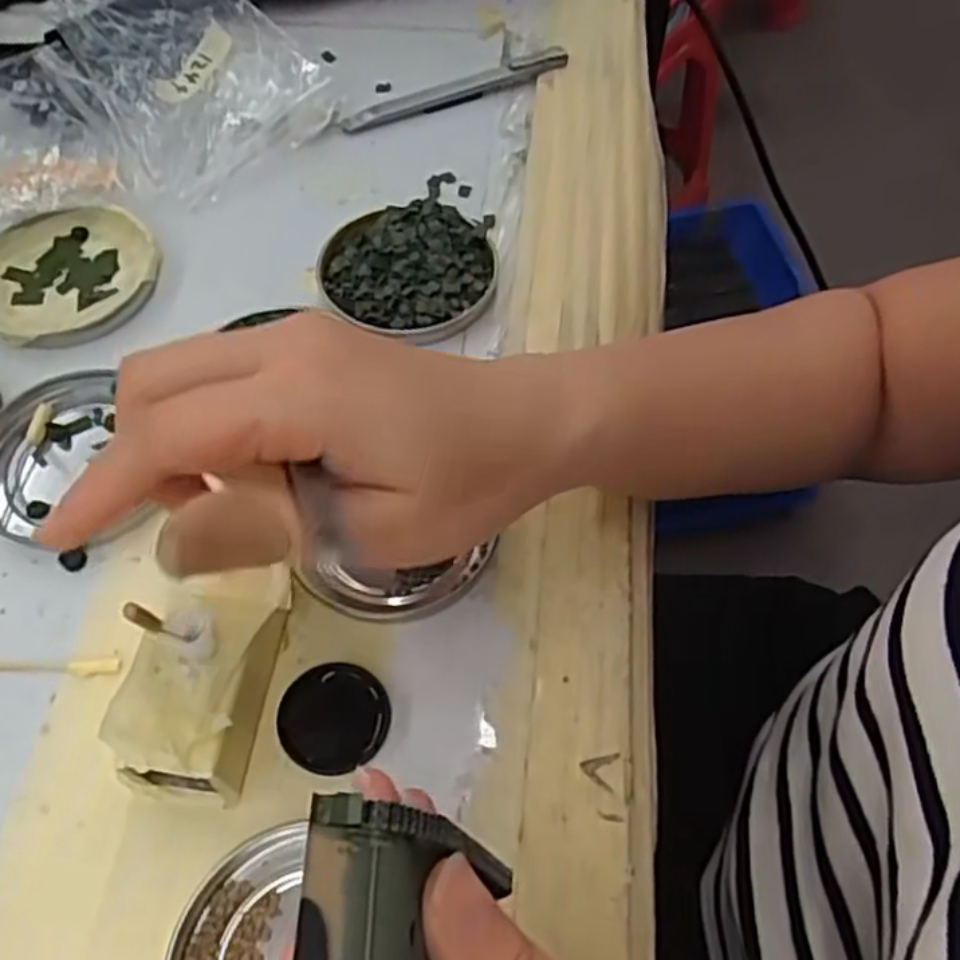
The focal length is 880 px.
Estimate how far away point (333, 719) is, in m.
0.287
